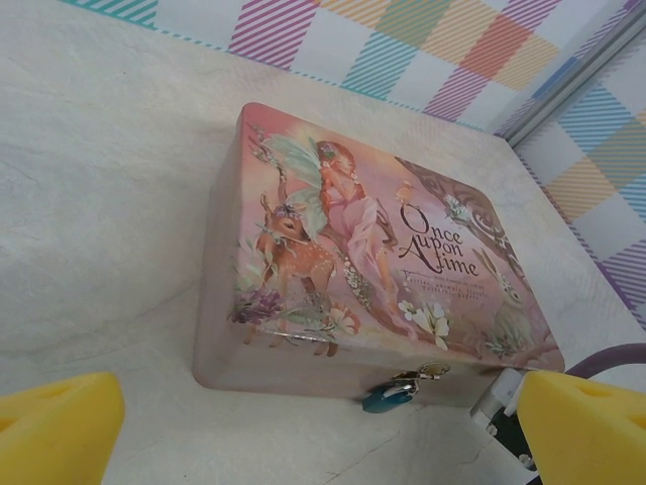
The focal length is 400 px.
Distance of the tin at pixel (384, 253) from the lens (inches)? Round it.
Approx. 10 inches
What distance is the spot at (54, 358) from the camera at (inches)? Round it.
Approx. 8 inches
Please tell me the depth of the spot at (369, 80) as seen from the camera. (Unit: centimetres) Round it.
Approx. 59 centimetres
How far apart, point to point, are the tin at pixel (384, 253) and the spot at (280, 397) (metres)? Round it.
Approx. 0.11 metres
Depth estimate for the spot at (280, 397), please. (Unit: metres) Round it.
Approx. 0.25 metres
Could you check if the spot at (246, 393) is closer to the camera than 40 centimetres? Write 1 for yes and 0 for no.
1
